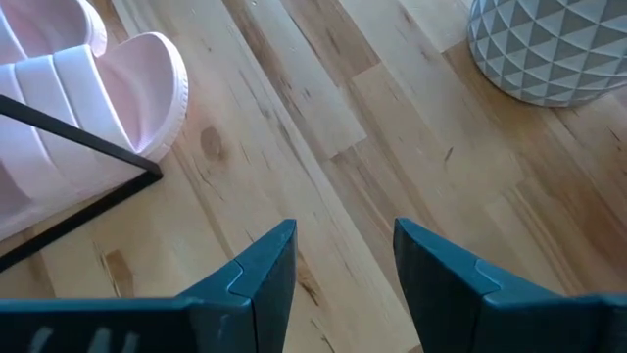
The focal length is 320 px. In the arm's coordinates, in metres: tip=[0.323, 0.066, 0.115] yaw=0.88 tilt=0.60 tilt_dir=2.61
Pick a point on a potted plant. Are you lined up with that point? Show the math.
Potted plant: at (549, 49)
Where the gripper would land if lowered vertically: (352, 242)
Error right in the image ≈ 0.121 m
Error up in the image ≈ 0.113 m
Image right, in the arm's axes = (cos(yaw), sin(yaw)) = (cos(0.88), sin(0.88)) = (0.637, 0.771)
Image up, in the arm's axes = (-sin(yaw), cos(yaw)) = (-0.771, 0.637)
Move = error right × image right + error up × image up = 0.121 × (0.637, 0.771) + 0.113 × (-0.771, 0.637) = (-0.010, 0.165) m
New position = tip + move = (0.323, 0.066) + (-0.010, 0.165) = (0.313, 0.231) m
Distance to move = √((-0.010)² + 0.165²) = 0.165 m
Lined up (within 0.02 m)? 0.165 ≥ 0.02, so no
